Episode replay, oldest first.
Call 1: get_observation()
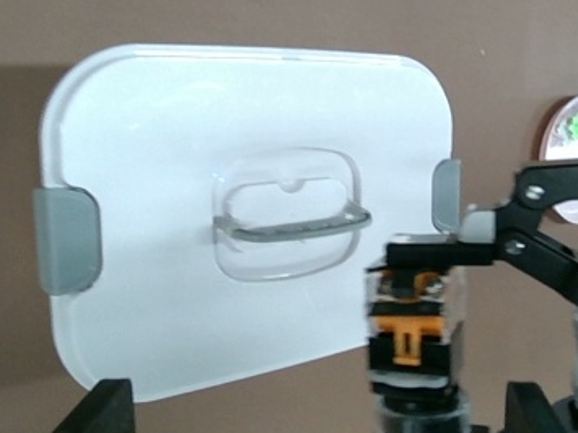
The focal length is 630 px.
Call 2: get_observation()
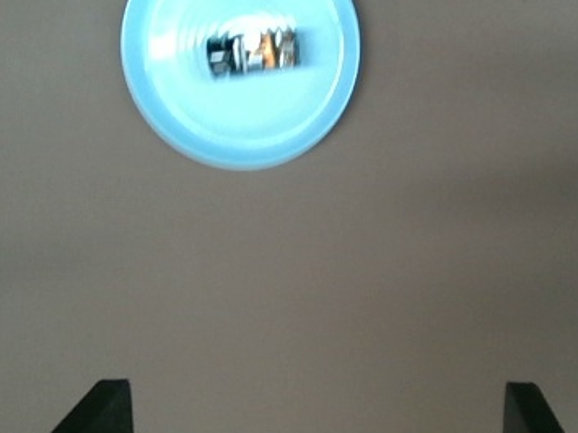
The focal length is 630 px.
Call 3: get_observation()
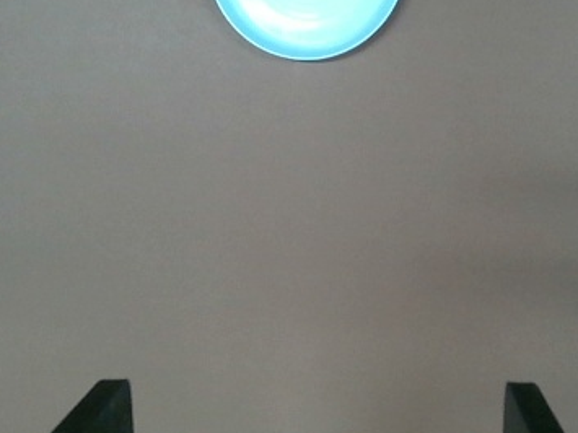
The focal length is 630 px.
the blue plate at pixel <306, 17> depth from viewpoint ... 59 centimetres
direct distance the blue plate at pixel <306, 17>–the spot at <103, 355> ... 41 centimetres
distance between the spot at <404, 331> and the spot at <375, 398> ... 8 centimetres
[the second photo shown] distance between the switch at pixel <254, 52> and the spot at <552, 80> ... 24 centimetres
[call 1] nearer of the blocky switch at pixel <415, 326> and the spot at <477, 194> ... The blocky switch at pixel <415, 326>
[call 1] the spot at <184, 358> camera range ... 45 centimetres
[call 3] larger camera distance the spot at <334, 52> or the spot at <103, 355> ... The spot at <103, 355>
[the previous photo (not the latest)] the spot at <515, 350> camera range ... 54 centimetres
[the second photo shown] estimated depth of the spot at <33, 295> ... 59 centimetres
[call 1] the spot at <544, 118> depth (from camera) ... 81 centimetres
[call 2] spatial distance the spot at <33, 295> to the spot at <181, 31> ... 27 centimetres
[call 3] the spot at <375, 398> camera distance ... 66 centimetres
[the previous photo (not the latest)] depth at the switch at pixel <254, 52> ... 48 centimetres
